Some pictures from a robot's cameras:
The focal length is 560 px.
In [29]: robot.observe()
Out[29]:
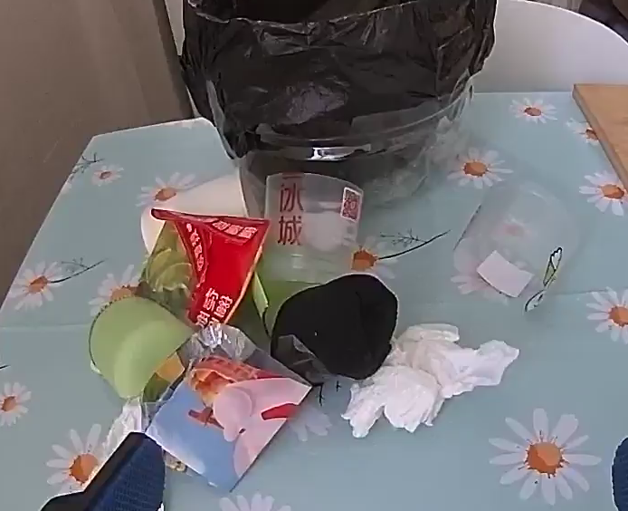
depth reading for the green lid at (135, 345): 34.3 centimetres
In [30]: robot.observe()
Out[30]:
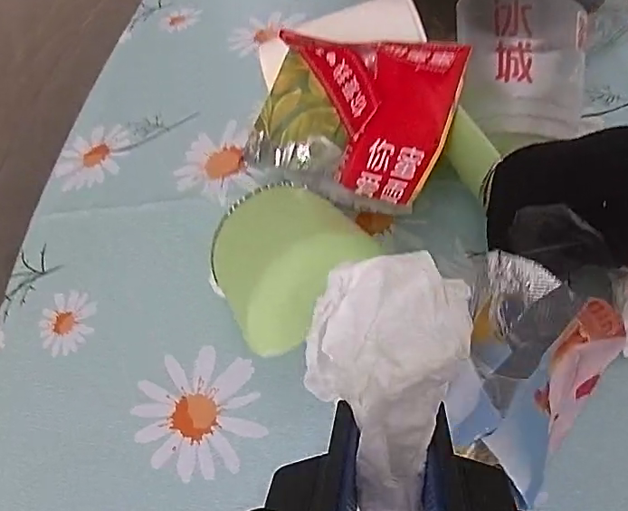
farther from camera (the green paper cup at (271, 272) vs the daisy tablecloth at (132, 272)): The daisy tablecloth
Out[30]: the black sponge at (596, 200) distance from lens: 19.3 centimetres
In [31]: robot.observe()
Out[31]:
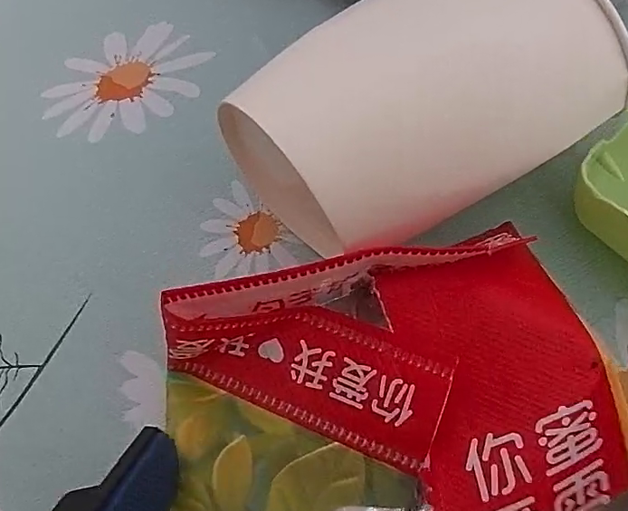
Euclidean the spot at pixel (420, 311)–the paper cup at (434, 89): 4.8 centimetres
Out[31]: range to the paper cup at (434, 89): 11.3 centimetres
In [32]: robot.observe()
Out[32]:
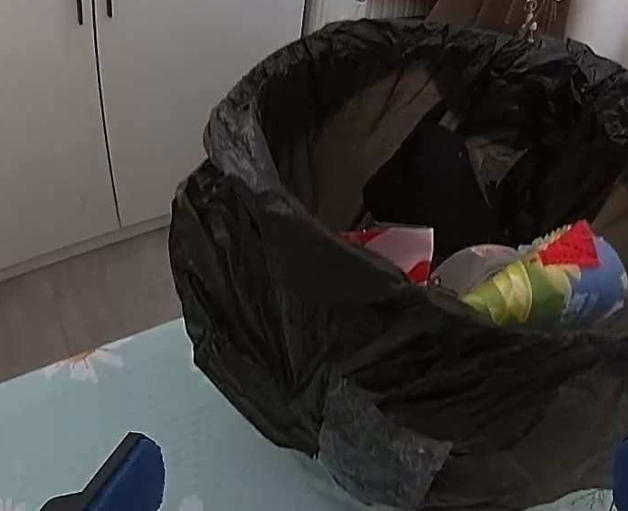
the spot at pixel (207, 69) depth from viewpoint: 124.5 centimetres
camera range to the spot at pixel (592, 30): 106.3 centimetres
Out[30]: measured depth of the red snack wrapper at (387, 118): 25.6 centimetres
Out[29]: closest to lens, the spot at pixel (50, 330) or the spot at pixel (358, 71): The spot at pixel (358, 71)
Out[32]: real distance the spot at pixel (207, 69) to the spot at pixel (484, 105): 104.1 centimetres
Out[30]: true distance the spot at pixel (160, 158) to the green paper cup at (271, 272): 17.9 centimetres
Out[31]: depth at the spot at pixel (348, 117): 11.1 centimetres
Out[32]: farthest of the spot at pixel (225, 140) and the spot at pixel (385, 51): The spot at pixel (385, 51)
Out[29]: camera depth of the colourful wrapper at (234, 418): 32.2 centimetres
